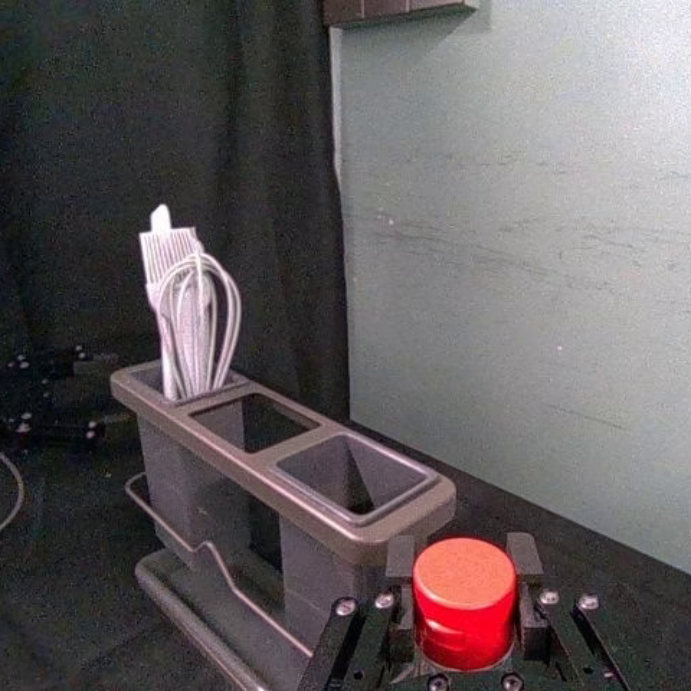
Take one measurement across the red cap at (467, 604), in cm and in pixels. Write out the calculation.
Actual size ≈ 2.5 cm
Edges: (413, 604), (516, 604)
Size in the image = 516 − 413 = 103 px
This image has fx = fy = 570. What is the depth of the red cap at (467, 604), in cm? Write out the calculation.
Distance from the camera = focal length × actual size ÷ size in the image = 570 × 2.5 ÷ 103 = 13.8 cm
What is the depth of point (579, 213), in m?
0.725
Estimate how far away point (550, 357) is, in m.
0.804
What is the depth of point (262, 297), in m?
1.005
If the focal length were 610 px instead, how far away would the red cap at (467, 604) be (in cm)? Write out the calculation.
Distance from the camera = focal length × actual size ÷ size in the image = 610 × 2.5 ÷ 103 = 14.8 cm
